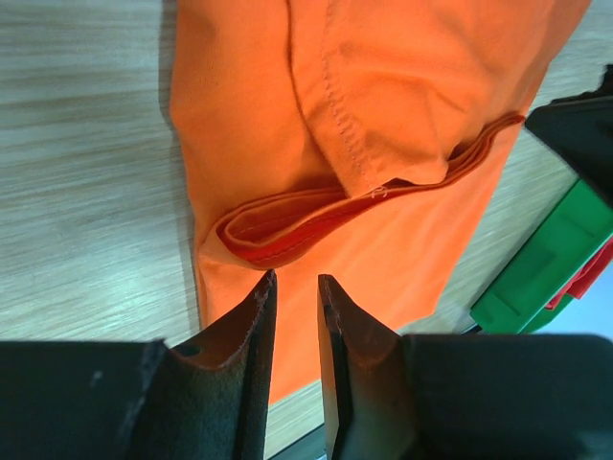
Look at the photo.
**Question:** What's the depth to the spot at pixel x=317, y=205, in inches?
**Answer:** Approximately 6.3 inches.

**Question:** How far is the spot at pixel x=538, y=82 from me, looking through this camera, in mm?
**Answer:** Approximately 219 millimetres.

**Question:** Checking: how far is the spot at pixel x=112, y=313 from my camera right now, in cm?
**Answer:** Approximately 15.4 centimetres.

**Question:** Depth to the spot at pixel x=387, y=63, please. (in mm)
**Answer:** Approximately 134 millimetres.

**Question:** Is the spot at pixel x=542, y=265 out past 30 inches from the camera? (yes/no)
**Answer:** No.

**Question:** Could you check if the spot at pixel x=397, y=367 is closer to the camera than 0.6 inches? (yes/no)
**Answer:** No.

